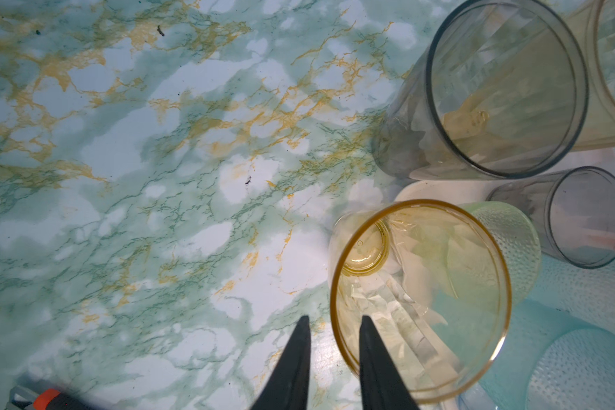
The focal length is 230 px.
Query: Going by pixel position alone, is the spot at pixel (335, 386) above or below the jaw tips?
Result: In the image, the spot at pixel (335, 386) is below the jaw tips.
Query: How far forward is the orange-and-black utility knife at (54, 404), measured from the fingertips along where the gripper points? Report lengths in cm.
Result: 4.6 cm forward.
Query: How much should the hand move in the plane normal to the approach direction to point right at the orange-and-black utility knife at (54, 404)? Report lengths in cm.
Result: Just 23.5 cm to the left and 15.1 cm down.
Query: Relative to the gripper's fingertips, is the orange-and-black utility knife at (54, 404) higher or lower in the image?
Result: The orange-and-black utility knife at (54, 404) is lower in the image.
